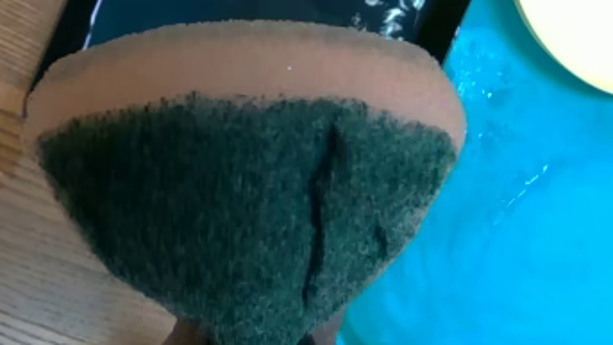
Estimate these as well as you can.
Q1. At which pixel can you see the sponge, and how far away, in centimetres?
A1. 243,201, 7 centimeters

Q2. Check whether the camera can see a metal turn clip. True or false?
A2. False

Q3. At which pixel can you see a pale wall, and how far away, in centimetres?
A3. This photo doesn't show any pale wall.

